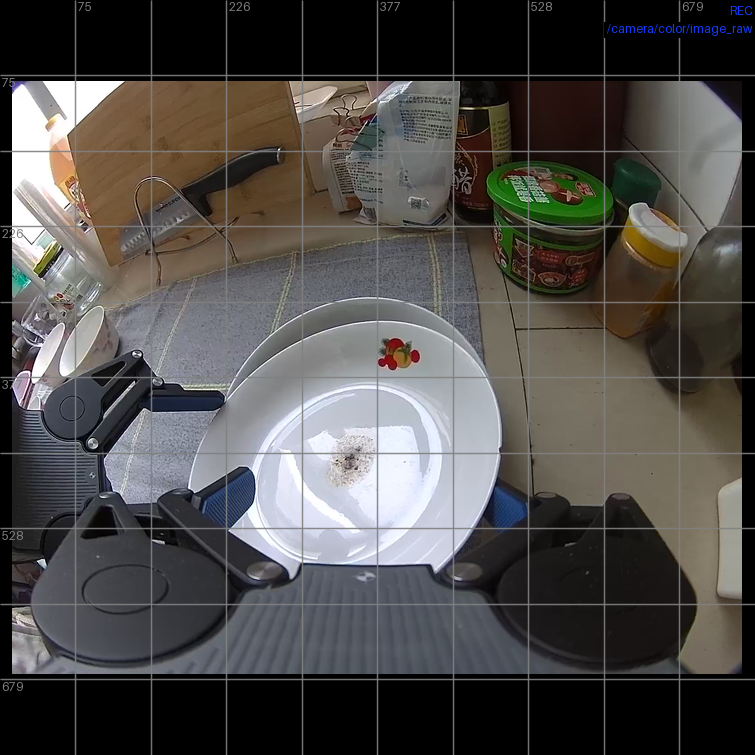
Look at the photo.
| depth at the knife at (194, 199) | 11.6 in |
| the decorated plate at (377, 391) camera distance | 7.1 in |
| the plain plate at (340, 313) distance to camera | 8.8 in |
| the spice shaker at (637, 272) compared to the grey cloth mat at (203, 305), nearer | the spice shaker |
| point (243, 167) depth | 10.4 in |
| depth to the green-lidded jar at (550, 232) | 7.2 in |
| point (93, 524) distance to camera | 2.5 in |
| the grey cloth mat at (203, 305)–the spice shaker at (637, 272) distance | 16.1 in |
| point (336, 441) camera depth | 7.0 in |
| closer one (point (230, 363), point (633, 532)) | point (633, 532) |
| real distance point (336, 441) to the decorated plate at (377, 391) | 1.3 in |
